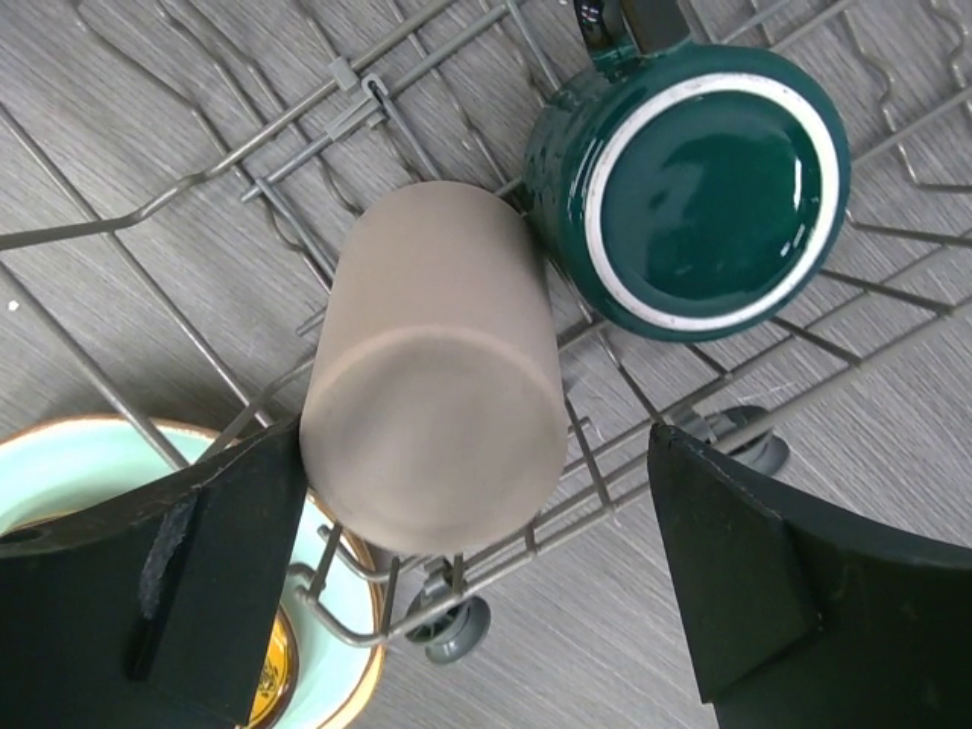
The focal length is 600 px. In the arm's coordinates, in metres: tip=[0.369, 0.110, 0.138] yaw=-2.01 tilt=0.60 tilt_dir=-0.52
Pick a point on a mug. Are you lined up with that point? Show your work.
Mug: at (687, 178)
Going straight down, the gripper lands at: (477, 435)
Gap right in the picture ≈ 0.057 m
Gap up in the picture ≈ 0.062 m
Picture right, in the arm's axes = (cos(yaw), sin(yaw)) = (cos(-2.01), sin(-2.01)) = (-0.425, -0.905)
Picture up, in the arm's axes = (-sin(yaw), cos(yaw)) = (0.905, -0.425)
Move = gap right * picture right + gap up * picture up = 0.057 * (-0.425, -0.905) + 0.062 * (0.905, -0.425) = (0.032, -0.078) m
Target = tip + move = (0.369, 0.110) + (0.032, -0.078) = (0.401, 0.032) m
Distance to move = sqrt(0.032^2 + (-0.078)^2) = 0.084 m
Lined up (within 0.02 m)? 0.084 >= 0.02, so no
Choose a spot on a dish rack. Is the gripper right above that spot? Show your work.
Dish rack: at (447, 615)
Going straight down, the gripper lands at: (477, 435)
Gap right in the picture ≈ -0.009 m
Gap up in the picture ≈ -0.085 m
Picture right, in the arm's axes = (cos(yaw), sin(yaw)) = (cos(-2.01), sin(-2.01)) = (-0.425, -0.905)
Picture up, in the arm's axes = (-sin(yaw), cos(yaw)) = (0.905, -0.425)
Move = gap right * picture right + gap up * picture up = -0.009 * (-0.425, -0.905) + (-0.085) * (0.905, -0.425) = (-0.073, 0.044) m
Target = tip + move = (0.369, 0.110) + (-0.073, 0.044) = (0.296, 0.154) m
Distance to move = sqrt((-0.073)^2 + 0.044^2) = 0.085 m
Lined up (within 0.02 m)? 0.085 >= 0.02, so no
